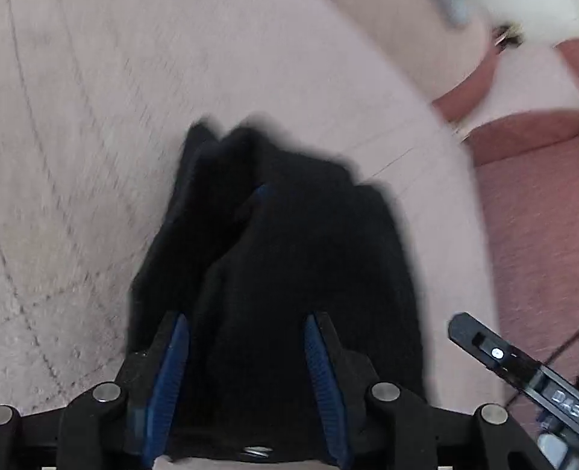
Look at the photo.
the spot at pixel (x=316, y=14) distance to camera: 43.0 cm
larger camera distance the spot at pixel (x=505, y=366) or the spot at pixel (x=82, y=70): the spot at pixel (x=505, y=366)
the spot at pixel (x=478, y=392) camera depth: 46.9 cm
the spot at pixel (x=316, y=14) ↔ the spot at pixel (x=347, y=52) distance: 6.7 cm
